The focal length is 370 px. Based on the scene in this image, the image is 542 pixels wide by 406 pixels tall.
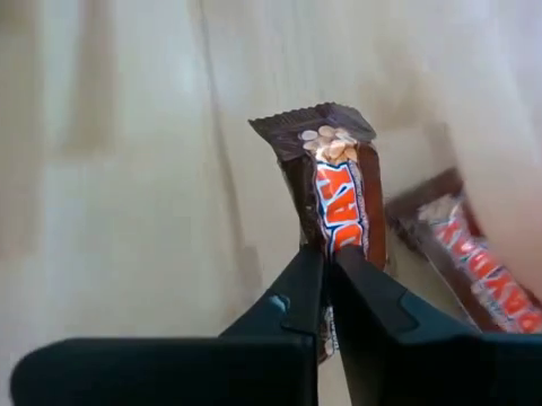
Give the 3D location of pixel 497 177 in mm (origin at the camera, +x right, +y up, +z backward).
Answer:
(116, 13, -179)

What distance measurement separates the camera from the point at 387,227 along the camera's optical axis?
17.4 centimetres

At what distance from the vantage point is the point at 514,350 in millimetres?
33

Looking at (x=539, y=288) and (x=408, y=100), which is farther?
(x=408, y=100)

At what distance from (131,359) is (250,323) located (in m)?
0.030

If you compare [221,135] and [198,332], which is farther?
[221,135]

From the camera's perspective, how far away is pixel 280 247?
0.181 metres

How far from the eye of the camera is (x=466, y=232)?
0.505 feet

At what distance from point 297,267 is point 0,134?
8.18 inches

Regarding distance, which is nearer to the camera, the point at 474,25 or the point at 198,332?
the point at 198,332

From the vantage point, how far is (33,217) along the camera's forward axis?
0.650 feet

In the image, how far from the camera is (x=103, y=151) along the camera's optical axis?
0.204 m

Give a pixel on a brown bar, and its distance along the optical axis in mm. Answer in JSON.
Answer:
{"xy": [335, 214], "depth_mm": 104}

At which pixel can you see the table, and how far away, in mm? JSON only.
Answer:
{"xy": [107, 203], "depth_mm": 196}

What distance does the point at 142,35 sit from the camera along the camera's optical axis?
22.3 cm

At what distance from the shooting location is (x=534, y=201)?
174 mm

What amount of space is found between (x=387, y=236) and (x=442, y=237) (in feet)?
0.090

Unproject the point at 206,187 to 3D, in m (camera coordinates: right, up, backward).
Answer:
(-0.033, 0.008, -0.193)

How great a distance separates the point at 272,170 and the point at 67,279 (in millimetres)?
115
